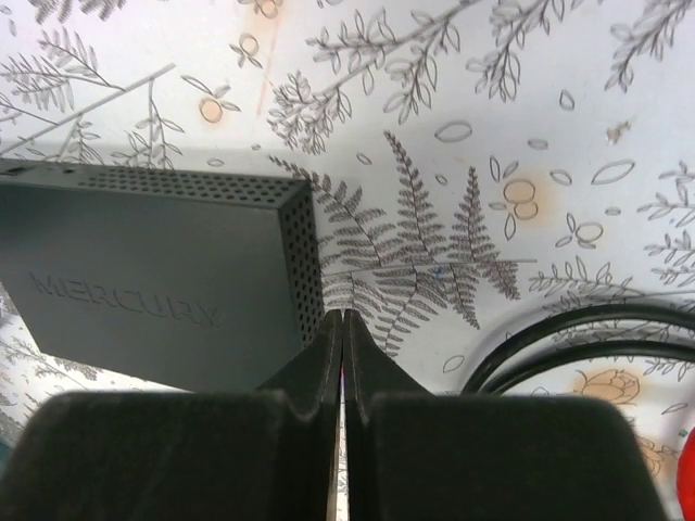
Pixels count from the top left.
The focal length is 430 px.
Depth check: is the spot at pixel [200, 328] in front of the spot at pixel [442, 38] from the camera's point of view? (yes/no) -> No
Find the real distance, not the image one, between the spot at pixel [409, 211] and the spot at pixel [406, 191]. I need it in cm. -> 0.7 cm or so.
Estimate the depth separation of the spot at pixel [8, 386] relative to the spot at pixel [409, 211]. I need it in cm. -> 18.6 cm, approximately.
Distance between the spot at pixel [619, 282] and the spot at pixel [8, 386] please
I need it in cm. -> Around 41.1 cm.
How far is the spot at pixel [200, 328] located from the spot at pixel [317, 301]? I need it in cm. -> Around 4.8 cm, point to point.
How far off is the spot at pixel [317, 301] from whoever took this picture? I need it in cm. -> 16.8 cm, roughly.
